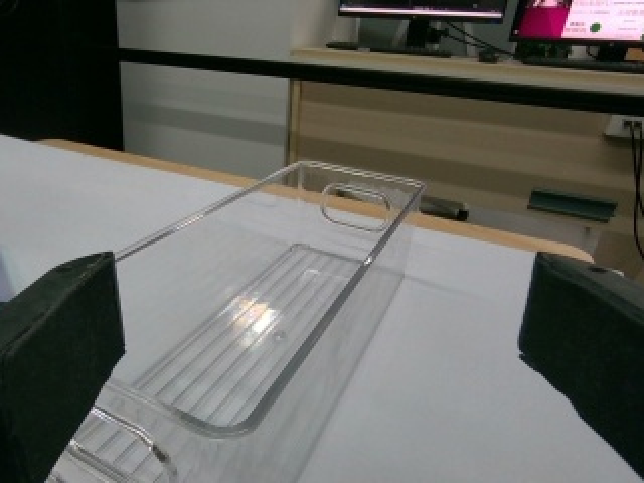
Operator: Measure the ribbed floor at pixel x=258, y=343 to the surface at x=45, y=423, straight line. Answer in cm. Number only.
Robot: 18.9
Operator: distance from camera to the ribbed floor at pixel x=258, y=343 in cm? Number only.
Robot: 24.9
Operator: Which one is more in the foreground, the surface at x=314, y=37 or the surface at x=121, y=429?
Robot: surface at x=121, y=429
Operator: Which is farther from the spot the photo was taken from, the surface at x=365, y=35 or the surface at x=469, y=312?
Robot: surface at x=365, y=35
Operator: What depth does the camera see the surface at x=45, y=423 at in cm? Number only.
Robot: 6.3
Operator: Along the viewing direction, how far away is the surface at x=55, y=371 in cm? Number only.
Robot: 6.6
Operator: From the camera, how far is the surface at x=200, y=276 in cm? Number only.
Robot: 24.5
